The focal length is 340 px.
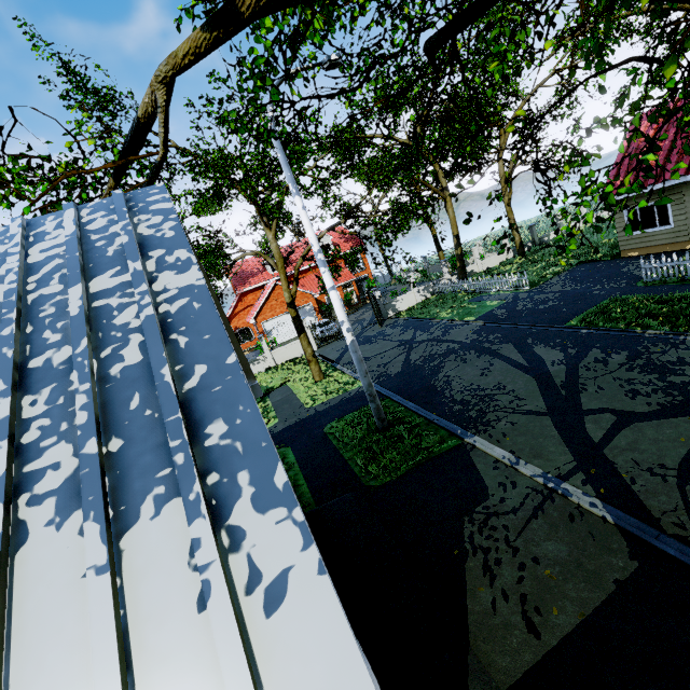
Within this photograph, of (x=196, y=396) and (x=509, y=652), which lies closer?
(x=196, y=396)

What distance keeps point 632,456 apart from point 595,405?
6.42 feet

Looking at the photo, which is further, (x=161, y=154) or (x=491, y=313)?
(x=491, y=313)

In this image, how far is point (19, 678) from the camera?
4.74 ft

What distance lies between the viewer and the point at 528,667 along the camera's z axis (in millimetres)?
4051

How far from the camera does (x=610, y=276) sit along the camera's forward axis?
54.0 feet

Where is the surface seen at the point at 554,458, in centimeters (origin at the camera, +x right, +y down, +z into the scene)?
(435, 236, 716)

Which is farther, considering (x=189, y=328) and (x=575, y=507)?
(x=575, y=507)

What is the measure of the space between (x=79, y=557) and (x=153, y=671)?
2.14ft

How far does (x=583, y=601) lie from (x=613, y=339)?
9.22 meters

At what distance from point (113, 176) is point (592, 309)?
15726mm

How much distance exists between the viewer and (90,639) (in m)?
1.51

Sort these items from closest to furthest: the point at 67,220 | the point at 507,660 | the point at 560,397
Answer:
the point at 67,220
the point at 507,660
the point at 560,397

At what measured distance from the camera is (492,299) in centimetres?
2080

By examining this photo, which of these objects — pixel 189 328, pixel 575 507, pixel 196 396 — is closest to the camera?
pixel 196 396

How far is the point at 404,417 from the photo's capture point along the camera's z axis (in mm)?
11078

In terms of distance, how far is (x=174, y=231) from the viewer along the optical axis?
328cm

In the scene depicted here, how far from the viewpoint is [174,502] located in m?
1.83

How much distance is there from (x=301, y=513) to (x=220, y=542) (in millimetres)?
415

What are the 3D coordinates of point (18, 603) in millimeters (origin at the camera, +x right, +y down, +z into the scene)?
(-1511, 1196, 1599)

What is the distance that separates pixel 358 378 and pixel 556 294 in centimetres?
1068

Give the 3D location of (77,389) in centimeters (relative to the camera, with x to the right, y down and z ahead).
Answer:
(-172, 29, 221)

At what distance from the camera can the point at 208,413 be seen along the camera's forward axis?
2.14 meters
